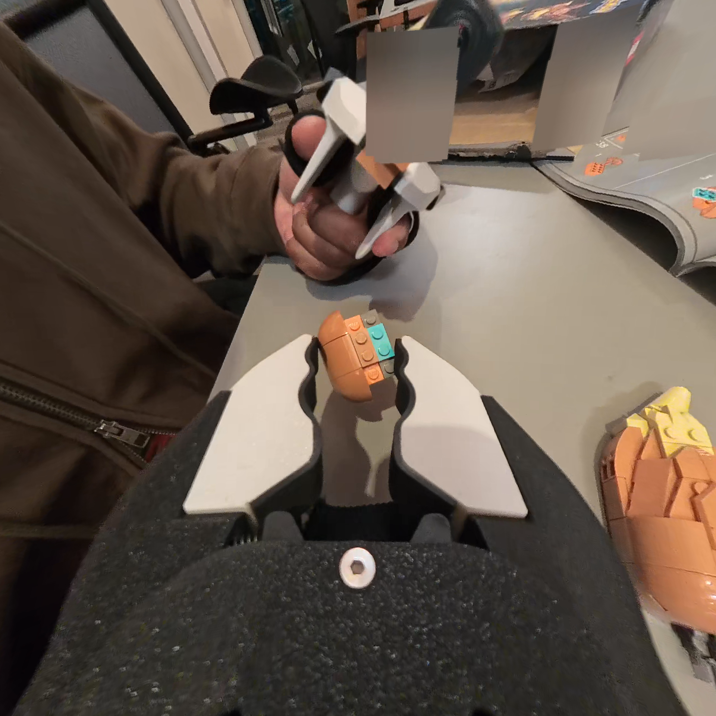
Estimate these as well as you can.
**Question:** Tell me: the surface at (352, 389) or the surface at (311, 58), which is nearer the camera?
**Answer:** surface at (352, 389)

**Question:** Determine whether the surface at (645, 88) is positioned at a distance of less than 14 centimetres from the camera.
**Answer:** no

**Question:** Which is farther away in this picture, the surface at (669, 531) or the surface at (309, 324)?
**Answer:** surface at (309, 324)

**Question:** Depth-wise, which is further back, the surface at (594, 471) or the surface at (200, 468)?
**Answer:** surface at (594, 471)

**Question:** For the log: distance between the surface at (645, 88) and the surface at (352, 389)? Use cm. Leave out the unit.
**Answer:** 47.1

